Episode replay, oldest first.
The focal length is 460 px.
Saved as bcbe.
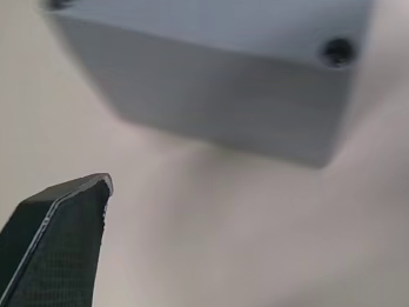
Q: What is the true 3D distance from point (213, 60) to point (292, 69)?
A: 1.9 cm
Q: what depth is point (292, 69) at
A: 10.5 cm
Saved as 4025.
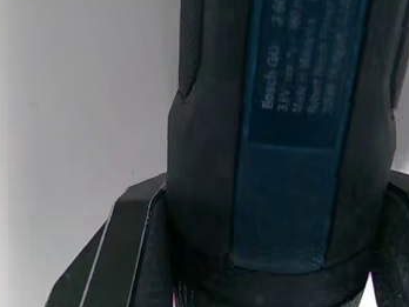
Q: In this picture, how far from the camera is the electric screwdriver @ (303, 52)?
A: 5.9 cm
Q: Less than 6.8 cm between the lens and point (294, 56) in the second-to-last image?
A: no
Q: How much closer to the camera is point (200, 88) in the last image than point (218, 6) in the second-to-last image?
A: 4.0 cm
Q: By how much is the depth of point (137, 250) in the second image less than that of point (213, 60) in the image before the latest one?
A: 4.4 cm
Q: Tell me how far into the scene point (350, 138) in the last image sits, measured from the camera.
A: 6.4 cm
